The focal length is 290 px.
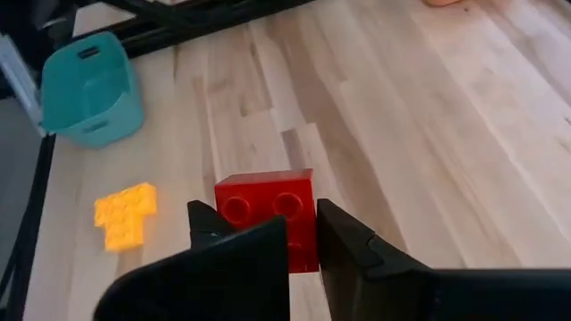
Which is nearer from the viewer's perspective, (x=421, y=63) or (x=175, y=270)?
(x=175, y=270)

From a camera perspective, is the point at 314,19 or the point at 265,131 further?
the point at 314,19

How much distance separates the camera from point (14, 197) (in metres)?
0.385

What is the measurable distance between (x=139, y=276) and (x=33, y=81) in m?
0.525

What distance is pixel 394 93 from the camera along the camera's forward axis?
0.355m

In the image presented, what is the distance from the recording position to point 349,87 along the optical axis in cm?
37.1

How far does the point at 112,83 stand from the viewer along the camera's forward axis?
446 millimetres

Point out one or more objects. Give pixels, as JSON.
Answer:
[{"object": "red block", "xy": [268, 214]}]

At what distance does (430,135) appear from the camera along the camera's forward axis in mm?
322

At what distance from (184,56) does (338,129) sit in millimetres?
275

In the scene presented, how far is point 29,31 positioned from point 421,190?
55.8cm

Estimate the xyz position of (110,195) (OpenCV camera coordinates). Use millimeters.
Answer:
(-198, 39, 330)

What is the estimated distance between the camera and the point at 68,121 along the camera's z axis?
0.392m

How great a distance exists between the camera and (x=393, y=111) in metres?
0.344

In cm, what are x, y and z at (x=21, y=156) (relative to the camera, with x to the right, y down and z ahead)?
(-37.6, -0.5, 41.7)

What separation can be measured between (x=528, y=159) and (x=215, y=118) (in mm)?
360

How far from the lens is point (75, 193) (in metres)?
0.371

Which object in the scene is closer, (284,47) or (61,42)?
(284,47)
